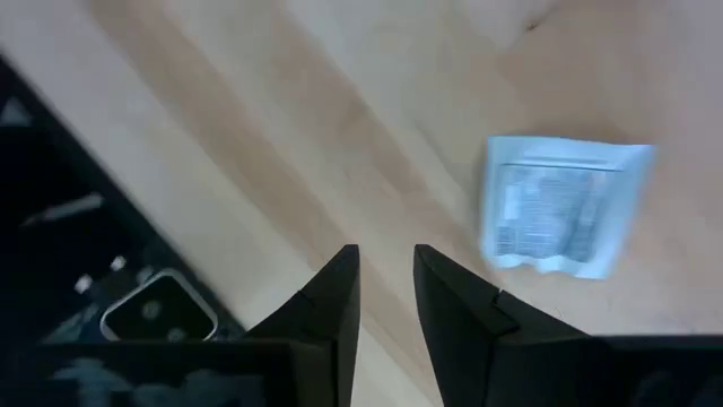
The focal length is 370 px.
point (331, 74) camera distance: 140 mm
point (508, 140) camera distance: 128 mm
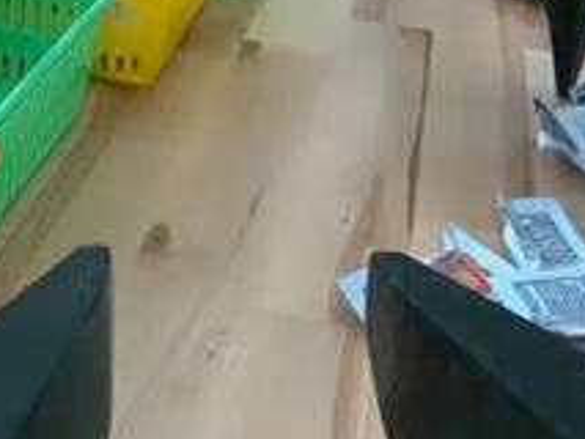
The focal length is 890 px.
point (245, 355) camera distance: 288 mm
point (232, 418) camera distance: 268 mm
